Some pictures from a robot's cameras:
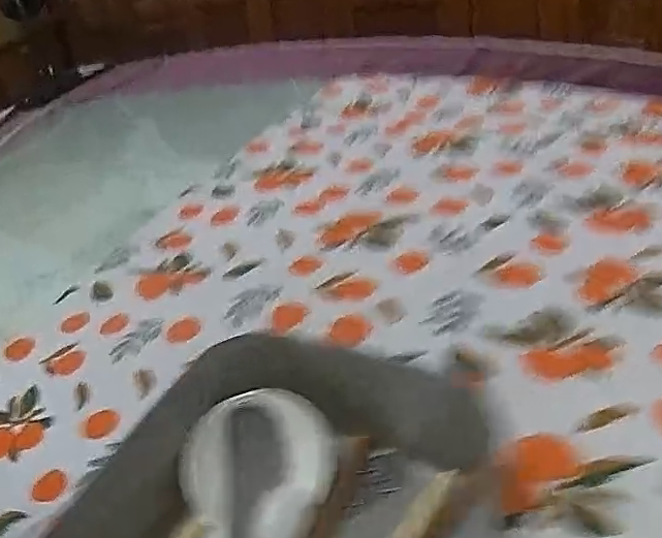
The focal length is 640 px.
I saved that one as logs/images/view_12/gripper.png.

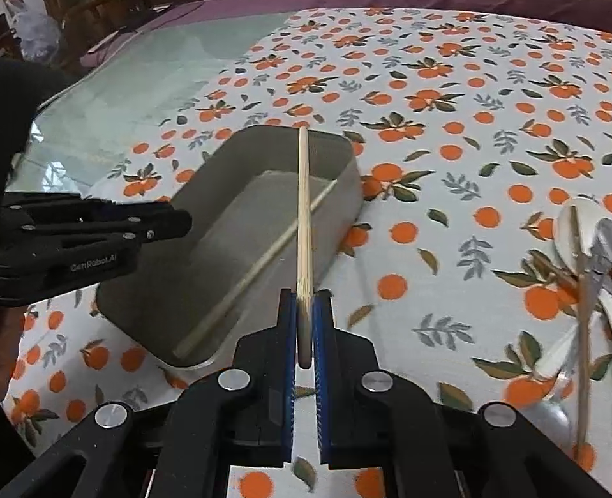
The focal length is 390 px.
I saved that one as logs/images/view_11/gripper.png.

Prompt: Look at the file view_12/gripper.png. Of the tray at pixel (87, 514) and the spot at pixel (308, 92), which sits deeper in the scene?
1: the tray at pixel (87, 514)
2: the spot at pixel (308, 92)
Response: 2

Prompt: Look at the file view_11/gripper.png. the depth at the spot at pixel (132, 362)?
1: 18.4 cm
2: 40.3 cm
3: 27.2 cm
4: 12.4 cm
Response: 3

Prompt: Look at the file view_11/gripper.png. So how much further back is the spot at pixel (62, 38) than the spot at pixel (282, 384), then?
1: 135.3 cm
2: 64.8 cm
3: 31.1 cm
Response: 1

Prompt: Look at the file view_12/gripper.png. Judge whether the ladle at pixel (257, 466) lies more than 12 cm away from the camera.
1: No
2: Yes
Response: 2

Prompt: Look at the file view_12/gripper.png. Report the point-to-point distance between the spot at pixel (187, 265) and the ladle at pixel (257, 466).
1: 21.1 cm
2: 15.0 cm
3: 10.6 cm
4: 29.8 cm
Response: 1

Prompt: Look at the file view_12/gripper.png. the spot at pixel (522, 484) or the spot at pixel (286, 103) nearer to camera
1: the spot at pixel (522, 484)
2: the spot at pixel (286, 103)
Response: 1

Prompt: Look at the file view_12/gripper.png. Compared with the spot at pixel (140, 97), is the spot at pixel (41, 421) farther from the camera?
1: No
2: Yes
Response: 1

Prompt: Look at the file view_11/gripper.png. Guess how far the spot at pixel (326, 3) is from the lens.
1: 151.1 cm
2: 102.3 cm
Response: 2

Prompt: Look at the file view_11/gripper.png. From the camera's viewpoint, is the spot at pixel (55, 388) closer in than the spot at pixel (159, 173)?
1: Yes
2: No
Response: 1

